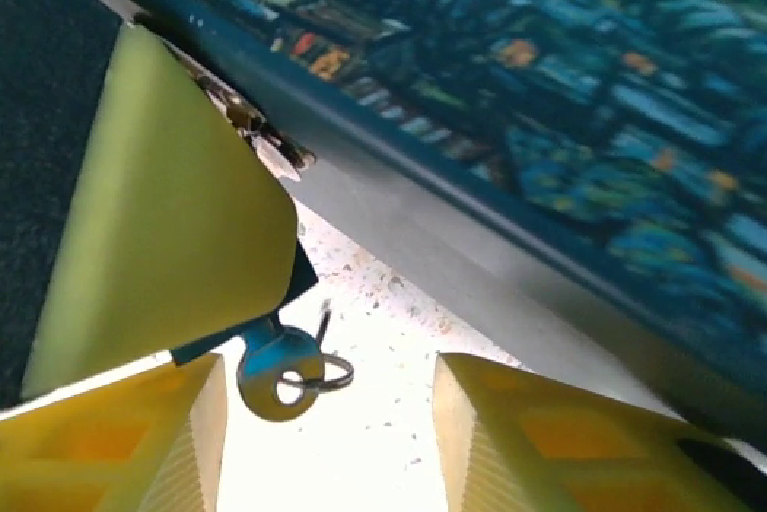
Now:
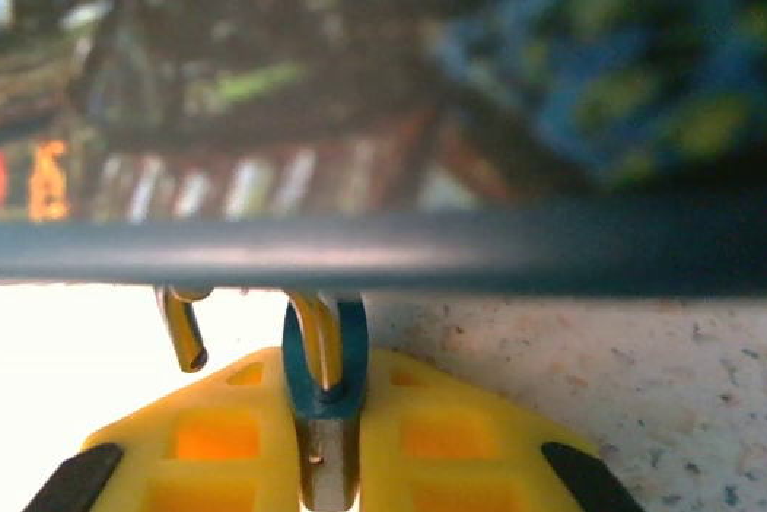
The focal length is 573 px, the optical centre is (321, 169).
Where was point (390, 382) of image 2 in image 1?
on the gripper
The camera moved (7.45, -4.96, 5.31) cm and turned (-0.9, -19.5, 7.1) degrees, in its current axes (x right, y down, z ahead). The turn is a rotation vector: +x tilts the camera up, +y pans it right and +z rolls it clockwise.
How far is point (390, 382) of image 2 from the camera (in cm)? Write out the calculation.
Match in image 1: it moves with the camera, so can't triangulate
Estimated depth: about 8.0 cm
